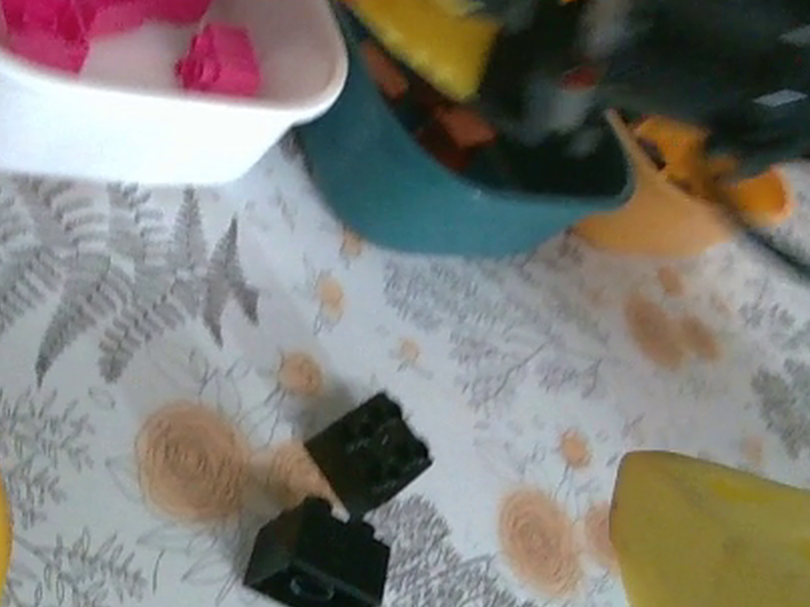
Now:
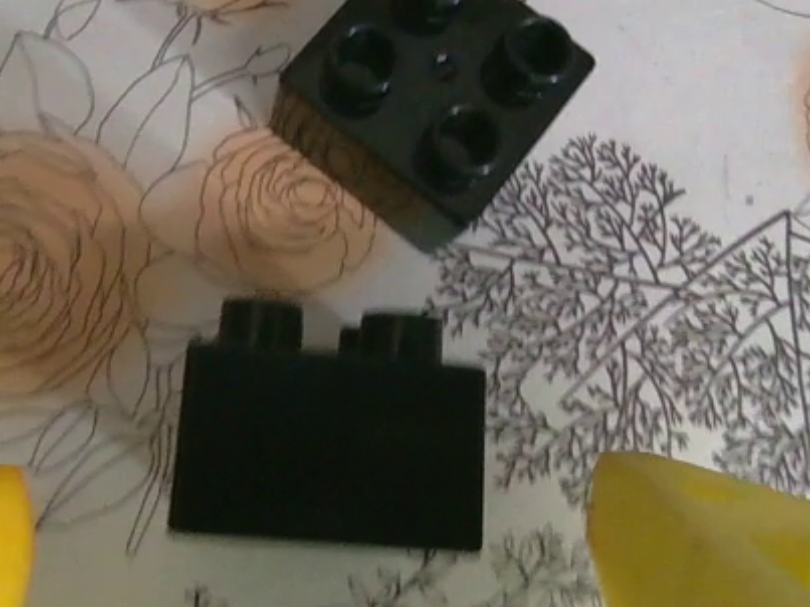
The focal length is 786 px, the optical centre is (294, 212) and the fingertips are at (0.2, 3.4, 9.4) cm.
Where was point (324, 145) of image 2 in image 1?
[331, 458]
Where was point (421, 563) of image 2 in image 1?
out of view
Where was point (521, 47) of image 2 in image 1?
[412, 447]
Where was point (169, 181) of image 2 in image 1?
[261, 452]
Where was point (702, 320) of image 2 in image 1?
[450, 590]
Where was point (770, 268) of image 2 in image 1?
[478, 578]
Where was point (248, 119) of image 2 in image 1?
[295, 438]
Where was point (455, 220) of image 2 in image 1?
[370, 502]
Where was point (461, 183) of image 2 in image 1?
[382, 485]
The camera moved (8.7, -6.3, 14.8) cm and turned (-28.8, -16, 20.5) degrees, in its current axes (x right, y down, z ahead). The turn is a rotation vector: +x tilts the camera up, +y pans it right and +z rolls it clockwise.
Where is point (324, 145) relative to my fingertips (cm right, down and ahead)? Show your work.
Same point in image 1: (331, 458)
Lens distortion: small
Corrected for the turn = (331, 458) rotated by (28.8, 16, -20.5) degrees = (573, -10)
Shift in x = 573 - 324 = 249 px
Pixels from centre = 573 - 294 = 279 px
Depth = (focal length × move right - pixels from centre × move ahead) / shift = (786 × 8.7 - 279 × 14.8) / 249 = (6838.2 - 4129.2) / 249 = 2709 / 249 = 10.9 cm
Right of the camera = (x - centre x) × depth / focal length = (324 - 294) × 10.9 / 786 = 0.4 cm
Down from the camera = (y - centre y) × depth / focal length = (145 - 212) × 10.9 / 786 = -0.9 cm
From the fingertips = (right, down, depth) - fingertips = (0.4, -0.9, 10.9) - (0.2, 3.4, 9.4) = (0.2, -4.3, 1.5) cm
If I closed now, would that point be between the fingertips? no
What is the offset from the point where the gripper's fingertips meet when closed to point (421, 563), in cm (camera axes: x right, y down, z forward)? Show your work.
Same point in image 1: out of view, so can't triangulate
Estimated depth ≈ 10.6 cm
Right of the camera = (x - centre x) × depth / focal length = (421 - 294) × 10.6 / 786 = 1.7 cm
Down from the camera = (y - centre y) × depth / focal length = (563 - 212) × 10.6 / 786 = 4.7 cm
From the fingertips = (right, down, depth) - fingertips = (1.7, 4.7, 10.6) - (0.2, 3.4, 9.4) = (1.5, 1.3, 1.2) cm
If I closed now, would that point be between the fingertips? maybe
